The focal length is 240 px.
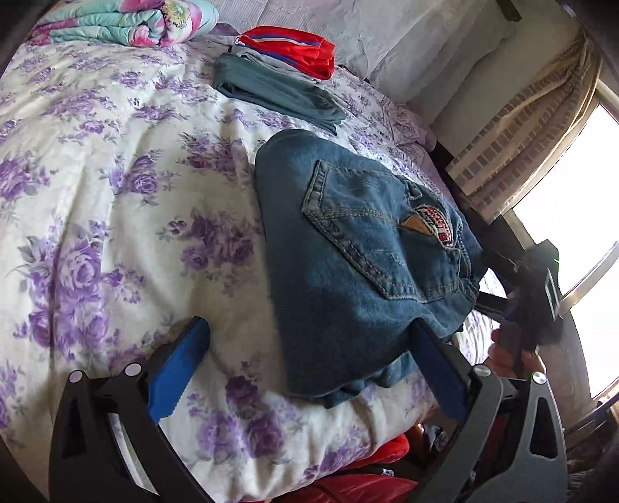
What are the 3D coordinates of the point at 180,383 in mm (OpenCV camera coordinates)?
(-47, 48, 70)

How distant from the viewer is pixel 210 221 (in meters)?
0.134

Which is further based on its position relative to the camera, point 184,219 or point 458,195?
point 458,195

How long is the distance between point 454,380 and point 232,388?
0.087 metres

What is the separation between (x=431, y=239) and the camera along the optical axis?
0.150 metres

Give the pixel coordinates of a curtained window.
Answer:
[541, 155]

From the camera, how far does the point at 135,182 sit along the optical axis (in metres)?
0.116

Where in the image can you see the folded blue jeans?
(360, 255)

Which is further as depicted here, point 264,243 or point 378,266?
point 264,243

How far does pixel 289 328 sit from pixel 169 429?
0.072m

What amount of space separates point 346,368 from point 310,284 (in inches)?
1.60

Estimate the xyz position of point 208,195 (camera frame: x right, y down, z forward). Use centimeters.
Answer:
(-6.6, -3.9, 14.5)

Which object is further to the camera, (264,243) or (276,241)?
(264,243)

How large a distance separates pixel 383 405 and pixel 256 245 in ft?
0.422

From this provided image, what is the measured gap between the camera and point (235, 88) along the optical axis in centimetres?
27.2

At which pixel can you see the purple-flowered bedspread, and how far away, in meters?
[115, 186], 0.104 meters

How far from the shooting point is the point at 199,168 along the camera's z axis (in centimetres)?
15.5

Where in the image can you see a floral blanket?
(127, 23)

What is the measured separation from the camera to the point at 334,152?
0.511ft

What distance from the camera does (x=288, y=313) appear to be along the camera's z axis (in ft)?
0.357

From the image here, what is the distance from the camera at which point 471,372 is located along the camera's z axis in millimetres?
61
